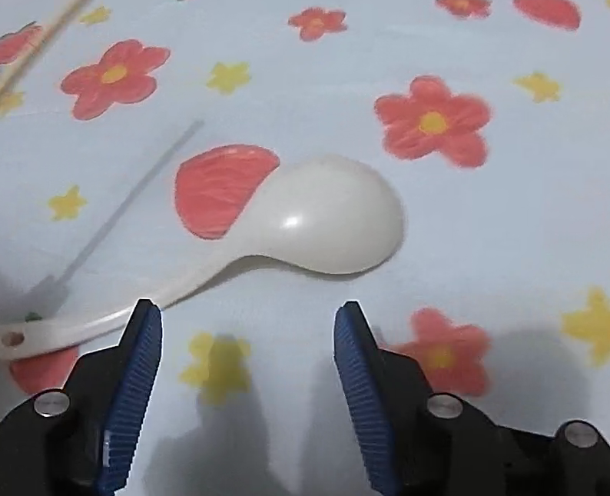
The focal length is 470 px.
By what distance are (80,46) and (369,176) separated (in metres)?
0.222

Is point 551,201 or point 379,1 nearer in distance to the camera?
point 551,201

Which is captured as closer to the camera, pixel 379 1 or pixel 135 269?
pixel 135 269

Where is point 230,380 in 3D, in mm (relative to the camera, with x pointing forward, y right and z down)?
(158, -25, 46)

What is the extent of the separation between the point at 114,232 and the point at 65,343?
0.053 meters

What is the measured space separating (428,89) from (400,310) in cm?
11.5

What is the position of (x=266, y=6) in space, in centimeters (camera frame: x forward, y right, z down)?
(26.6, -2.1, -14.9)

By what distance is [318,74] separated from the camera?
230mm

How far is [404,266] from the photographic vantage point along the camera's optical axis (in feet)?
0.571

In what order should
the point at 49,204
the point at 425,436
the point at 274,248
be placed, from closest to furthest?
1. the point at 425,436
2. the point at 274,248
3. the point at 49,204

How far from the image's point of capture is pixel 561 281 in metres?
0.164

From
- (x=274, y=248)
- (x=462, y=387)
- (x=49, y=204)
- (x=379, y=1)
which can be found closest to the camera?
(x=462, y=387)

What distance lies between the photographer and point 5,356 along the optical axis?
0.165 meters

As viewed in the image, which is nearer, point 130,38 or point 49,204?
point 49,204

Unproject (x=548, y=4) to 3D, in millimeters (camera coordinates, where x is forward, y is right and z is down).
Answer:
(252, 167, -152)

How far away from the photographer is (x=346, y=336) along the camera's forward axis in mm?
115

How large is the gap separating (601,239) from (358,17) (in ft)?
0.593

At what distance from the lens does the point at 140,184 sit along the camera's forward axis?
20.4 centimetres

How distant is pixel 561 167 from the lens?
190 mm

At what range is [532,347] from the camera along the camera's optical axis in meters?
0.154

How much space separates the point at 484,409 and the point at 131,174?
0.581ft

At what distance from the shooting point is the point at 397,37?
24.1 cm

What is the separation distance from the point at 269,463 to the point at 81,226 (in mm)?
130
